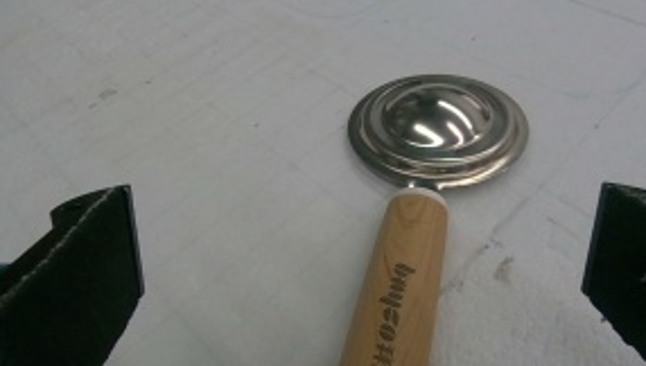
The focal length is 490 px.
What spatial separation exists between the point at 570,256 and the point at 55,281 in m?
0.159

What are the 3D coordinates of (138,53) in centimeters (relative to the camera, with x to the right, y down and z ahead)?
(-10.1, -7.1, 26.5)

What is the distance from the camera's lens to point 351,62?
246 millimetres

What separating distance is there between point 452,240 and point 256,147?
9.1cm

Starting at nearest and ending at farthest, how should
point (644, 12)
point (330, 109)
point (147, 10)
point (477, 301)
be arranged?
point (477, 301), point (330, 109), point (644, 12), point (147, 10)

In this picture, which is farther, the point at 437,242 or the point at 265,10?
the point at 265,10

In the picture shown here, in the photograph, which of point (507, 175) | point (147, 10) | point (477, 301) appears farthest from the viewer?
point (147, 10)

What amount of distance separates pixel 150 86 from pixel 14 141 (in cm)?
6.8

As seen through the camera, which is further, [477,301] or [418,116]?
[418,116]

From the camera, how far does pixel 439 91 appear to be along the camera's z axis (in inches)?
8.65

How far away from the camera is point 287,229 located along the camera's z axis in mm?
184

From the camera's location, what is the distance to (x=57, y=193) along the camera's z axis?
205mm

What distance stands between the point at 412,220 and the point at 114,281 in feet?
0.351

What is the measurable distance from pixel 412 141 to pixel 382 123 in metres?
0.016

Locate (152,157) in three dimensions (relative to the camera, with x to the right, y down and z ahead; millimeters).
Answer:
(-75, -11, 214)

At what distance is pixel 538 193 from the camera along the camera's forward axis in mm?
187

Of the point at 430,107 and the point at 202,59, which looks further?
the point at 202,59

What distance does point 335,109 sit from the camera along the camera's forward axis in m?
0.224

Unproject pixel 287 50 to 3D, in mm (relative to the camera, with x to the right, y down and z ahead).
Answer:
(-18, -69, 255)

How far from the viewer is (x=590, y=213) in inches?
7.05

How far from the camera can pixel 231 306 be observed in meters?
0.166

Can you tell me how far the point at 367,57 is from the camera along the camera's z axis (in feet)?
0.809

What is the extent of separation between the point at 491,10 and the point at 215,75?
15.0cm
